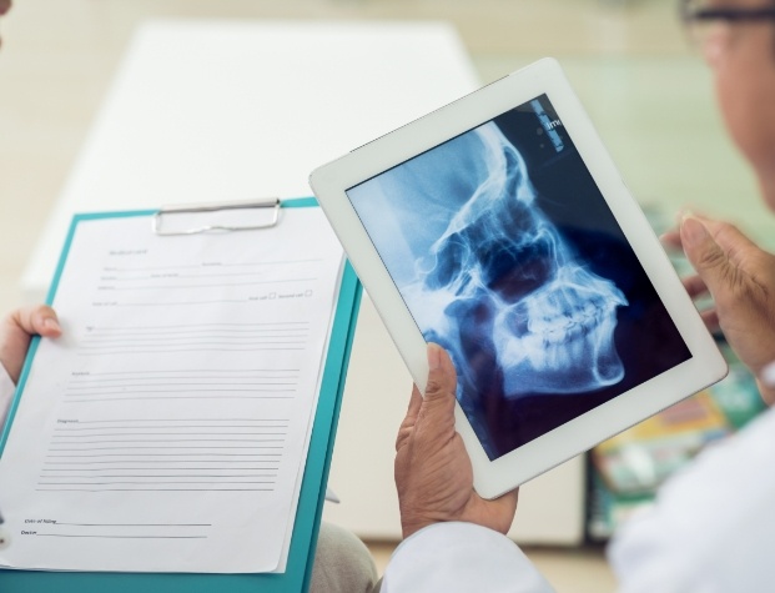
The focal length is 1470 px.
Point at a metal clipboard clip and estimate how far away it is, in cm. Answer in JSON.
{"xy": [220, 224], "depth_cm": 107.0}
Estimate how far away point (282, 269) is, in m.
1.044
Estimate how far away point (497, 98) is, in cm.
100.0
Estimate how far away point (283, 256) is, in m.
1.049
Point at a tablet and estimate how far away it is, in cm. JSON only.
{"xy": [521, 272], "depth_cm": 99.3}
